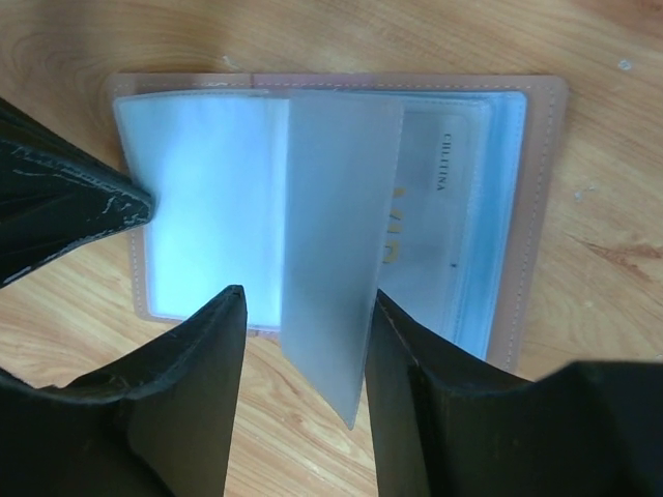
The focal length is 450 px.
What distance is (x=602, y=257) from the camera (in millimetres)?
155

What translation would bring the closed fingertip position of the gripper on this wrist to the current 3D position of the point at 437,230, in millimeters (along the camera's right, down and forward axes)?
(53, -24, 9)

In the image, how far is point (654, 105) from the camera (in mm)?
139

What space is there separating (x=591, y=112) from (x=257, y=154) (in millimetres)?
109

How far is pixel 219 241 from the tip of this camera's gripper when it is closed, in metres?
0.04

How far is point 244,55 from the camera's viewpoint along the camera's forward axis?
0.16 m

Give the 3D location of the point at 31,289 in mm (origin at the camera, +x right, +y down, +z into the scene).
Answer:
(-148, 20, 209)

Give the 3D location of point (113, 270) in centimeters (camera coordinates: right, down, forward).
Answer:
(-9.9, 1.0, 19.6)

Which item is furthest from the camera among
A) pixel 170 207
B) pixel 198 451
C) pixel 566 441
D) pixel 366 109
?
pixel 170 207

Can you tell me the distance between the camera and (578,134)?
14.5 centimetres

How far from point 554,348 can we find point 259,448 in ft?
0.45

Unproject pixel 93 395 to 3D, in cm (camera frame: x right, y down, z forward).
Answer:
(-3.3, 2.0, 5.9)

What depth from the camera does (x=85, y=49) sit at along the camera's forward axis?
0.17 m

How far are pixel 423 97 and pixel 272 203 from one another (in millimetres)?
64

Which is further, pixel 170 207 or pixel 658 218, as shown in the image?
pixel 170 207

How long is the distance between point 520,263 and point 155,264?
14.4cm

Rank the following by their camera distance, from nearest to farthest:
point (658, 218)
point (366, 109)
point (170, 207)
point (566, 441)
point (566, 441) < point (366, 109) < point (658, 218) < point (170, 207)

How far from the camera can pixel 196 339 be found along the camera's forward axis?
95 mm

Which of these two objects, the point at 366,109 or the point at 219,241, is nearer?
the point at 366,109

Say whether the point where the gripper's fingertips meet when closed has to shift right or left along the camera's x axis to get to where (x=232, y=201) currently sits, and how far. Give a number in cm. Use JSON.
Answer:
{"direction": "left", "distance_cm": 2.2}

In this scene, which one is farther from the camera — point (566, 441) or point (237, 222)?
point (237, 222)

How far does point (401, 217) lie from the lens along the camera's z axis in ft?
0.52

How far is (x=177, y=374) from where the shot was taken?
7.7 cm

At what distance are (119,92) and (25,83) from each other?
4.6cm

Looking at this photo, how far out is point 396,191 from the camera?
0.512 feet

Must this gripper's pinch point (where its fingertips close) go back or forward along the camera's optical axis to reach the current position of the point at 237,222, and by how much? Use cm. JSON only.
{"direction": "forward", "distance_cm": 2.1}

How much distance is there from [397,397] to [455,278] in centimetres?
8.2
